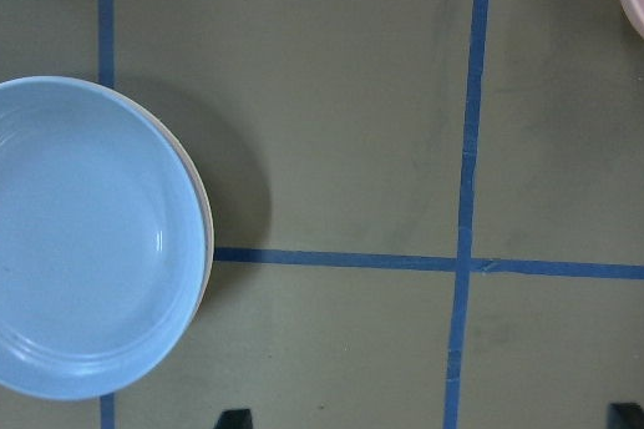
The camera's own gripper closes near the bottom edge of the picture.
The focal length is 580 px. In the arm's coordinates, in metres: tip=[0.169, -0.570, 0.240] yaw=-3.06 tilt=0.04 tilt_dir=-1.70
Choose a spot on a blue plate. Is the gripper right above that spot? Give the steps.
Blue plate: at (97, 222)
Where the gripper would land: (399, 269)
Error right in the picture ≈ -0.203 m
Error up in the picture ≈ 0.039 m
Picture right, in the arm's axes = (cos(yaw), sin(yaw)) = (cos(-3.06), sin(-3.06)) = (-0.997, -0.082)
Picture up, in the arm's axes = (-sin(yaw), cos(yaw)) = (0.082, -0.997)
Move = error right · picture right + error up · picture up = -0.203 · (-0.997, -0.082) + 0.039 · (0.082, -0.997) = (0.206, -0.022) m
Target = tip + move = (0.169, -0.570) + (0.206, -0.022) = (0.375, -0.592) m
Distance to move = √(0.206² + (-0.022)²) = 0.207 m
Lined up (within 0.02 m)? 0.207 ≥ 0.02, so no
